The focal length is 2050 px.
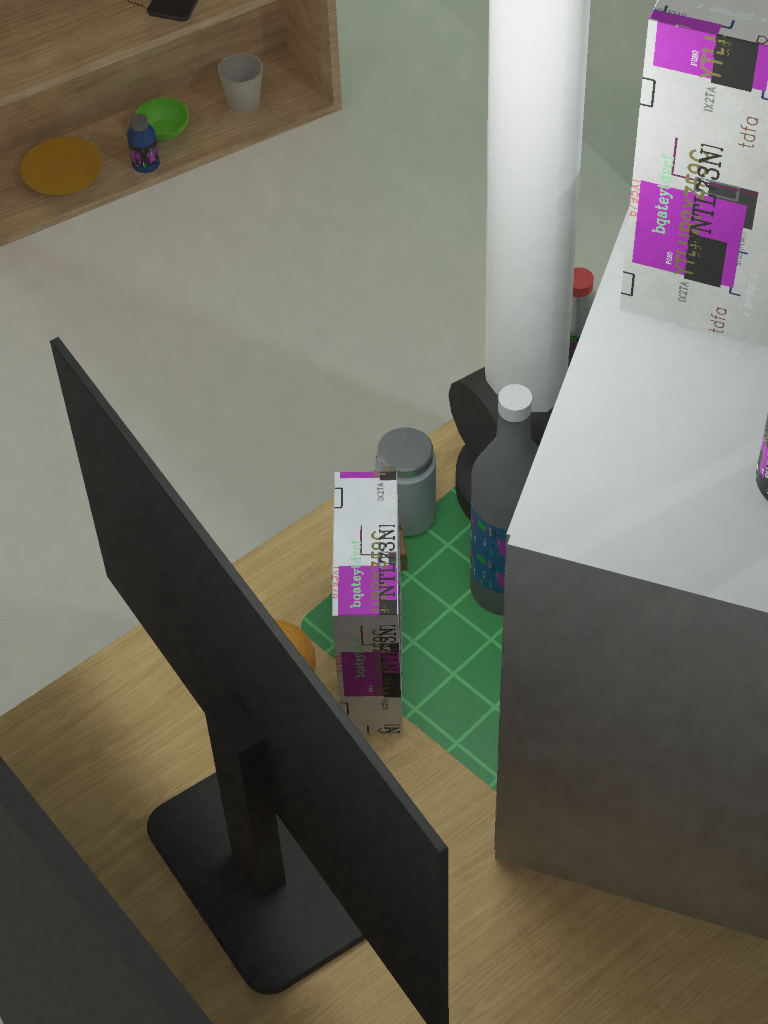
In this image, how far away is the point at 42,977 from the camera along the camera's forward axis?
181.3 centimetres

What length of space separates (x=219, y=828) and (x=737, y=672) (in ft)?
1.966

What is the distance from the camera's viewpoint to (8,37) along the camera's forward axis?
11.069 feet

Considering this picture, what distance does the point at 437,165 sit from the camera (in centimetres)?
361.6

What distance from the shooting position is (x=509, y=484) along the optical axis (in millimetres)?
1883

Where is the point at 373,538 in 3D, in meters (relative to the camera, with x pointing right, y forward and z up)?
(-0.009, 1.848, -0.024)

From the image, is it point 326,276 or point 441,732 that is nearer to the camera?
point 441,732

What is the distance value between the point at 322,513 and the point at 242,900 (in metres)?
0.445

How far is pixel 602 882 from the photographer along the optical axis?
185.6 cm

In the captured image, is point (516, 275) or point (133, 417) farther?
point (133, 417)

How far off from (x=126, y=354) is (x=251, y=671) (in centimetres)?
186.4

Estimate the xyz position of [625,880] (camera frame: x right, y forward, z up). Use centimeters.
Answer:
(21.7, 183.8, -33.1)

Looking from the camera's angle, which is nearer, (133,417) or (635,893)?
(635,893)

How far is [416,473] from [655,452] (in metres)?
0.525

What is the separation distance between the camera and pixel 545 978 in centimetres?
182.2

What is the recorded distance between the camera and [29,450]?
3267mm

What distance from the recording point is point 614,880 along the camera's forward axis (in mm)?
1845
